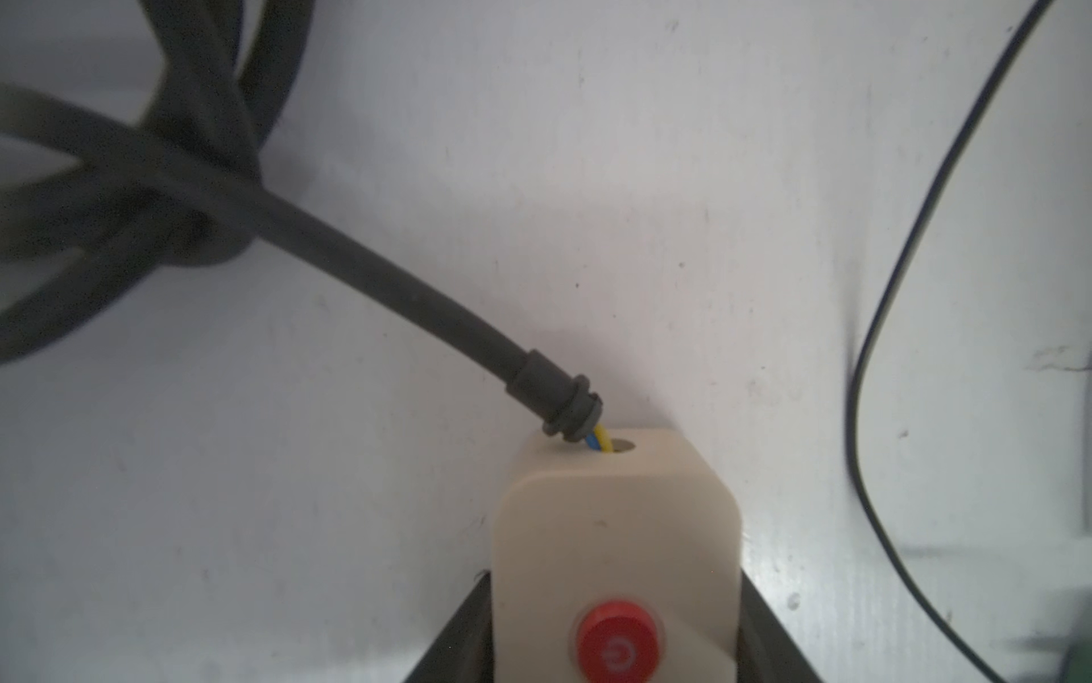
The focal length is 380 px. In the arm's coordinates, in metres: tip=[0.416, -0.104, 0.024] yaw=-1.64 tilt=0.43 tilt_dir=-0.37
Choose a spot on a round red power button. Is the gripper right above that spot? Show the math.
Round red power button: pixel (616, 634)
Where the gripper would land: (572, 576)
Error right in the picture ~ 0.003 m
Error up in the picture ~ 0.009 m, after correcting for the viewing angle (in raw pixels, the point is below the landing spot)
Picture right, in the arm's axes = (cos(yaw), sin(yaw)) = (cos(-1.64), sin(-1.64)) = (-0.069, -0.998)
Picture up, in the arm's axes = (-sin(yaw), cos(yaw)) = (0.998, -0.069)
Move = error right * picture right + error up * picture up = 0.003 * (-0.069, -0.998) + 0.009 * (0.998, -0.069) = (0.009, -0.004) m
New position = tip + move = (0.416, -0.104) + (0.009, -0.004) = (0.425, -0.108) m
Distance to move = sqrt(0.009**2 + (-0.004)**2) = 0.010 m
Lined up (within 0.02 m)? 0.010 < 0.02, so yes
